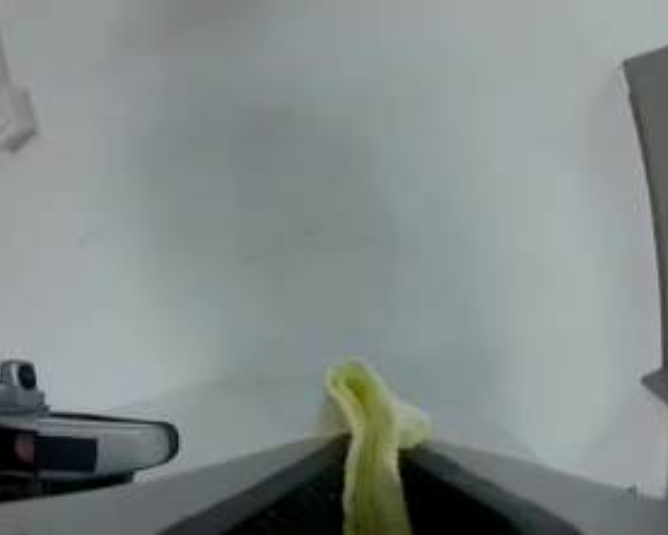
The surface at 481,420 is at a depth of 30.6 centimeters.
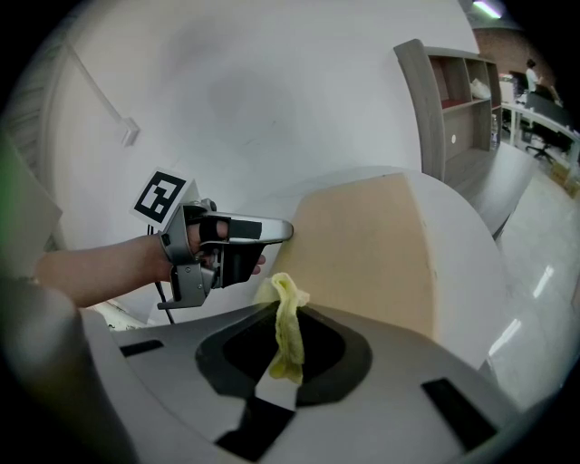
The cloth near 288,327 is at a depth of 9.5 centimeters.
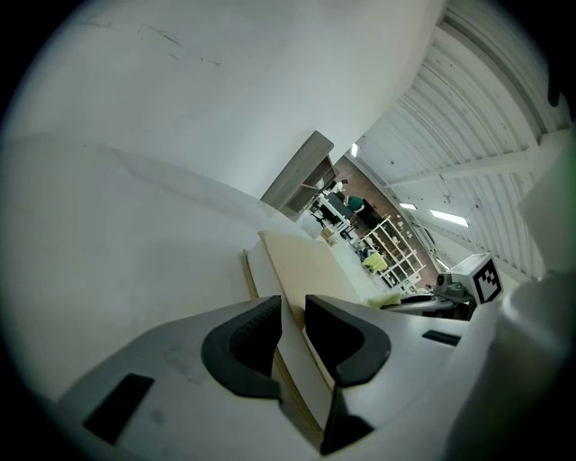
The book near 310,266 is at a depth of 16.0 centimeters.
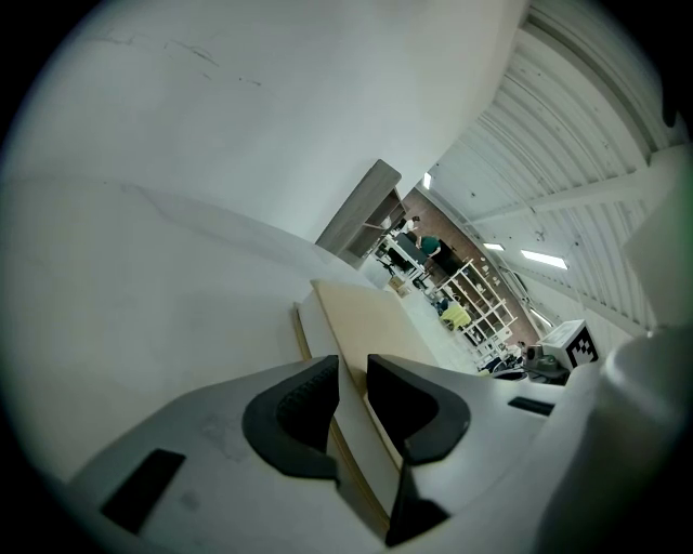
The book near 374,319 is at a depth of 16.8 centimeters.
